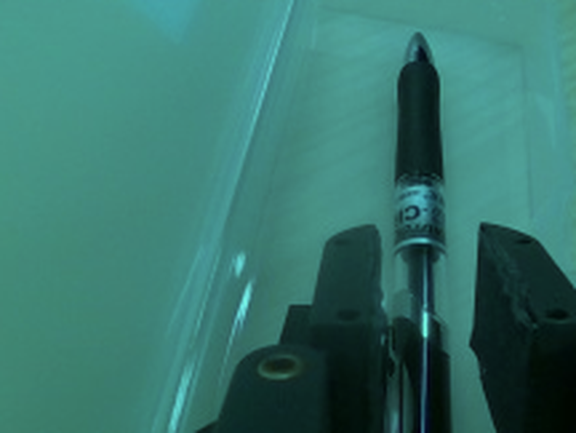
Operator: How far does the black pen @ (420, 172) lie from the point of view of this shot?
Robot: The camera is separated from the black pen @ (420, 172) by 114 mm.
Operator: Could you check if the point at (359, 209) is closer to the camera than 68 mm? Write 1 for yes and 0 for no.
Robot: 0
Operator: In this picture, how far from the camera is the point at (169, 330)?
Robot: Looking through the camera, the point at (169, 330) is about 118 mm away.
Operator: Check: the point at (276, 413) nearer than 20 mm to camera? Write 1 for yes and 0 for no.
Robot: 0
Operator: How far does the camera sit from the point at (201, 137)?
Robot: The estimated depth of the point at (201, 137) from the camera is 126 mm.
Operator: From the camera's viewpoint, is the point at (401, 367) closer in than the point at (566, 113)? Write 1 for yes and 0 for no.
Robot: 1
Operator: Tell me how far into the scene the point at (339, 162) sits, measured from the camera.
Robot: The depth of the point at (339, 162) is 149 mm.
